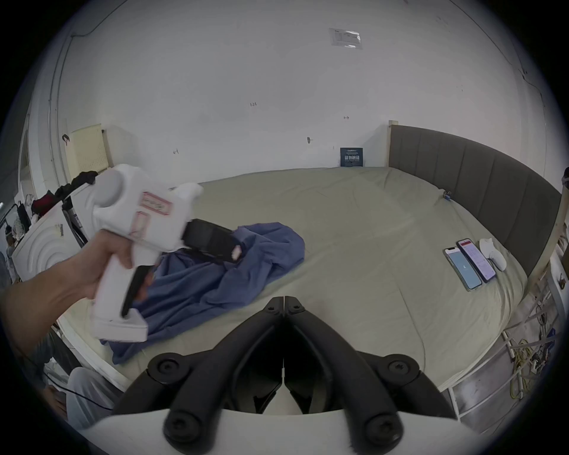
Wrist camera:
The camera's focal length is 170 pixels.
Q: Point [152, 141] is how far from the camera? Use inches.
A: Around 37.4 inches.
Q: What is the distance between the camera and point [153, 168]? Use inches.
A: It's 42.3 inches away.
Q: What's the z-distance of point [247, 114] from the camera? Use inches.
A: Estimated at 36.6 inches.
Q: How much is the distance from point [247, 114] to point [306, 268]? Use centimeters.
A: That's roughly 105.3 centimeters.
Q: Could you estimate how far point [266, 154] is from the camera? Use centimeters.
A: About 108.6 centimeters.
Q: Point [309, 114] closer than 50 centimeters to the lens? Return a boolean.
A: False
